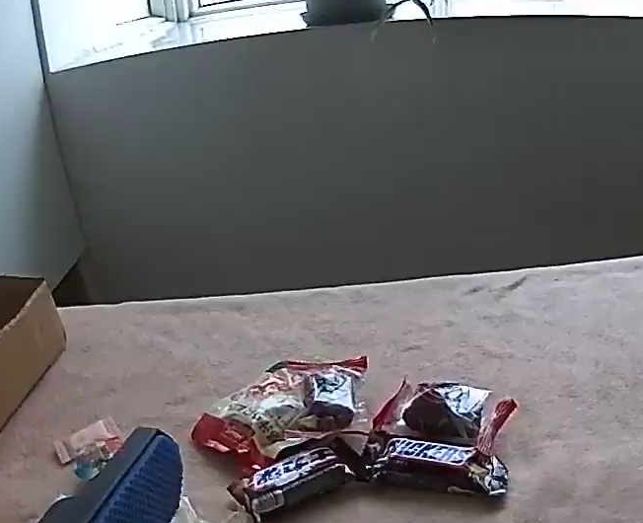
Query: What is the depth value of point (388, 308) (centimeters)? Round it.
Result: about 51cm
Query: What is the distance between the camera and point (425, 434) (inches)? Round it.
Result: about 14in
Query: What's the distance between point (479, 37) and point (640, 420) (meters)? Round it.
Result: about 0.67m
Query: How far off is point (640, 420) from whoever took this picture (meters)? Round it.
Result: about 0.34m
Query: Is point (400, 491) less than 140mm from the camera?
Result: nope
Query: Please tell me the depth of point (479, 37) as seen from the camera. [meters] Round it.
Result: about 0.85m
